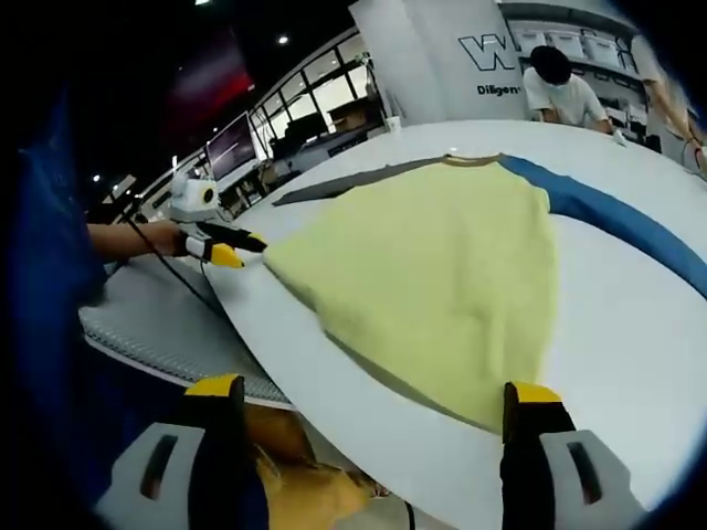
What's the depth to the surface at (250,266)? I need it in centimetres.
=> 34.8 centimetres
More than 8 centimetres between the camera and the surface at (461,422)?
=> Yes
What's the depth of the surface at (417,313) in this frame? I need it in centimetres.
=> 17.4 centimetres
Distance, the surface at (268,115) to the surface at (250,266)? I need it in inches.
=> 231.8 inches
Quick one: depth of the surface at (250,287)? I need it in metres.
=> 0.296 metres
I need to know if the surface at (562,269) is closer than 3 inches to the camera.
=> No
